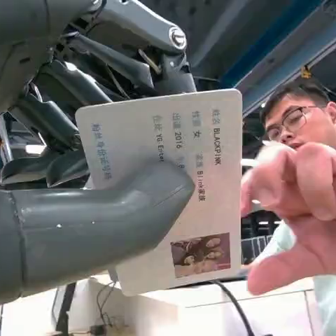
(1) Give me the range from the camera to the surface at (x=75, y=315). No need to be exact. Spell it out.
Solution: forty-nine inches
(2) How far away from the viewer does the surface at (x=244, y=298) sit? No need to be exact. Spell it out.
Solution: fifteen inches
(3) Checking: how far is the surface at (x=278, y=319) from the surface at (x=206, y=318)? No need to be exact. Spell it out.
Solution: four inches
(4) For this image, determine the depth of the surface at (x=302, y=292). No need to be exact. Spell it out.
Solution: sixteen inches
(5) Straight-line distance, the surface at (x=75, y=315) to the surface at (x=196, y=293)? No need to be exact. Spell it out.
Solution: forty-three inches
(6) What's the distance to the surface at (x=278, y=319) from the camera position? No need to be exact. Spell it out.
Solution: fifteen inches
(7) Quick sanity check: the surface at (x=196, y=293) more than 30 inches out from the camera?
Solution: no
